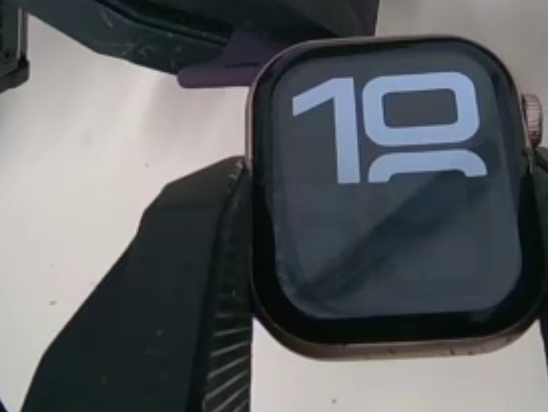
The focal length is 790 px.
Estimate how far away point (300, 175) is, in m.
0.092
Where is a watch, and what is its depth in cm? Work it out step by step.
Location: (396, 236)
Edges: (389, 40), (399, 353)
Size in pixels = sqrt((399 - 389)^2 + (353 - 40)^2) = 313 px
Physical size: about 3.8 cm
Distance = focal length * physical size / size in pixels = 790 * 3.8 / 313 = 9.6 cm
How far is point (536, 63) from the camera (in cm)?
14.8
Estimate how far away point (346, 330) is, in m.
0.083
